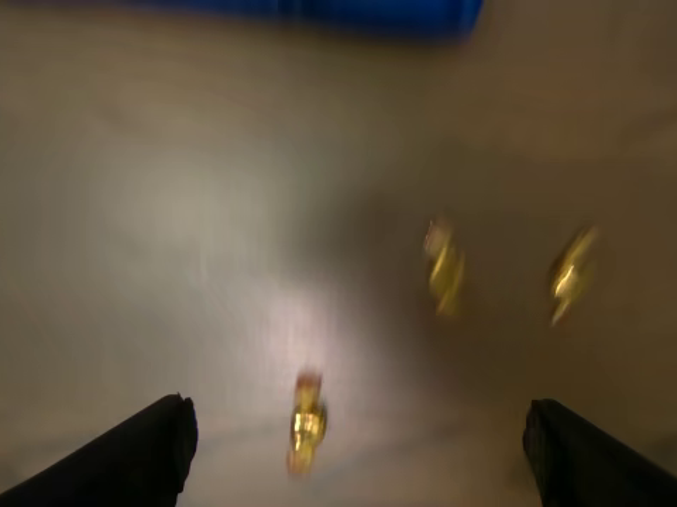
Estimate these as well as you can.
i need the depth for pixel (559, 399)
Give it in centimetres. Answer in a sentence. The estimated depth of pixel (559, 399) from the camera is 29 cm.
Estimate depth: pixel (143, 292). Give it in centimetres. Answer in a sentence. The depth of pixel (143, 292) is 28 cm.
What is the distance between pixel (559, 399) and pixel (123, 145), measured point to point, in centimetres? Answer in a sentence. From pixel (559, 399) to pixel (123, 145) it is 31 cm.
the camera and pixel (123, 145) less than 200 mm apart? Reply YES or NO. NO.
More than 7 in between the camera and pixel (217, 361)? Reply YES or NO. YES.
